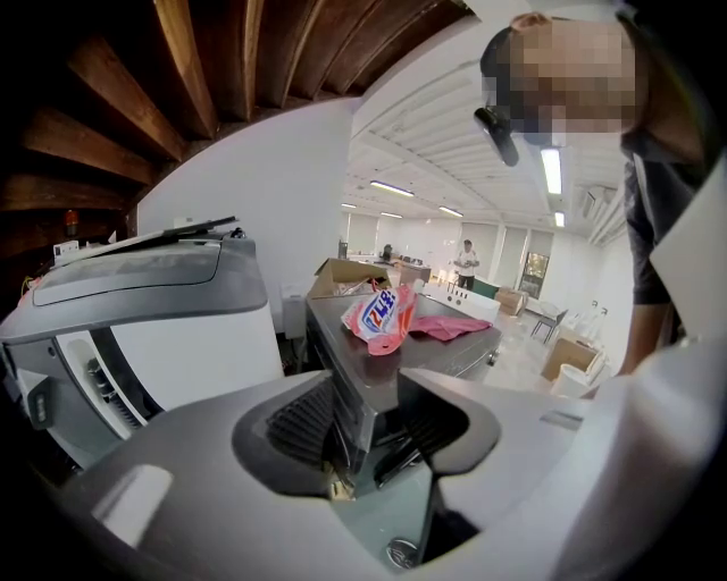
Is the point at (398, 142) or the point at (383, 291) the nearer one? Tell me briefly. That would be the point at (383, 291).
Is the detergent bag at pixel (384, 318) or the point at (297, 320) the nearer one? Tell me briefly. That would be the detergent bag at pixel (384, 318).
Is the point at (286, 213) or the point at (391, 264) the nearer one? Tell me briefly. That would be the point at (286, 213).
